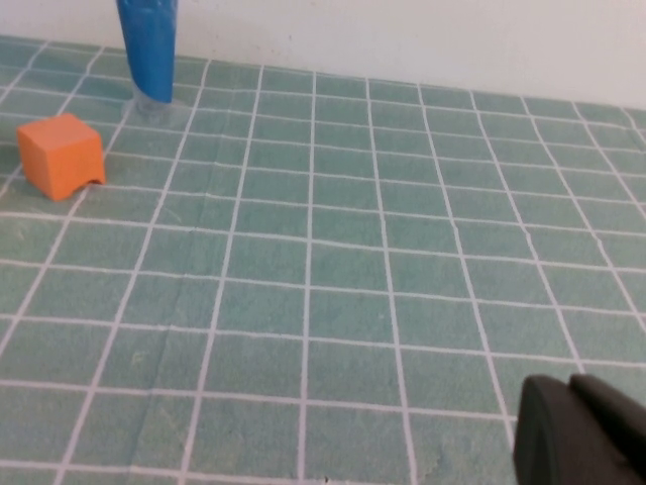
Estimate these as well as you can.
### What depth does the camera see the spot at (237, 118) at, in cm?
approximately 49.7 centimetres

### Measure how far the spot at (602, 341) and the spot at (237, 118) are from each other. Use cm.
approximately 31.3 centimetres

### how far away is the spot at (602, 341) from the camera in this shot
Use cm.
approximately 35.5 centimetres

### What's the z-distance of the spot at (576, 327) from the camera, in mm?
approximately 360 millimetres

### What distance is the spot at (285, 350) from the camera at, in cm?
approximately 31.8 centimetres

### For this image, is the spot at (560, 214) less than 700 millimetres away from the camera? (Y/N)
Y

